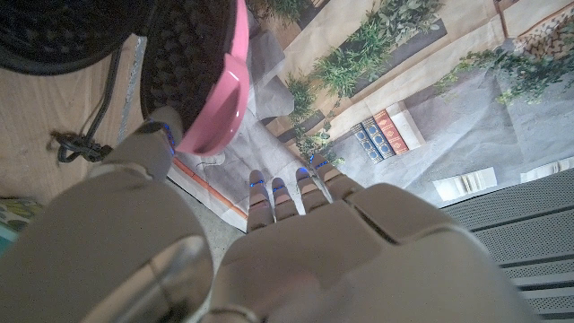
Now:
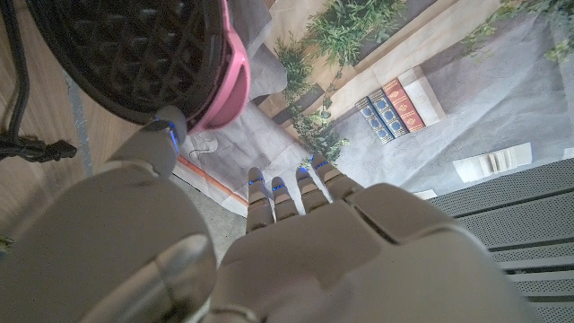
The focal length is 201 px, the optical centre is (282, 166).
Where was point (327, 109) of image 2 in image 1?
[327, 132]
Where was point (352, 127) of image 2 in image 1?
[348, 148]
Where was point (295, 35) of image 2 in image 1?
[303, 71]
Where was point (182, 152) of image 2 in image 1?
[189, 164]
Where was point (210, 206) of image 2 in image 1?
[209, 218]
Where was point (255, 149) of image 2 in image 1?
[259, 164]
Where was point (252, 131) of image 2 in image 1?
[258, 147]
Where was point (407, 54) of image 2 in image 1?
[393, 91]
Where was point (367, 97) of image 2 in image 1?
[360, 123]
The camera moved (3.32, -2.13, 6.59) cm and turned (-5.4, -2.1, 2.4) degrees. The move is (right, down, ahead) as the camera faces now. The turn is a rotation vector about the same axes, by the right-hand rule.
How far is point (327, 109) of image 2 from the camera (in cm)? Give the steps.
In image 1: (327, 132)
Lens distortion: small
Without the rotation = (327, 132) rotated by (5.4, 2.1, -2.4) degrees = (334, 110)
Parallax in x = 334 - 327 = 7 px, too small to triangulate
Depth by eye ≈ 49.3 cm
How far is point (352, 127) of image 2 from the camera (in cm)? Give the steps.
In image 1: (348, 148)
Lens distortion: small
Without the rotation = (348, 148) rotated by (5.4, 2.1, -2.4) degrees = (356, 125)
Parallax in x = 356 - 352 = 4 px, too small to triangulate
Depth by eye ≈ 51.9 cm
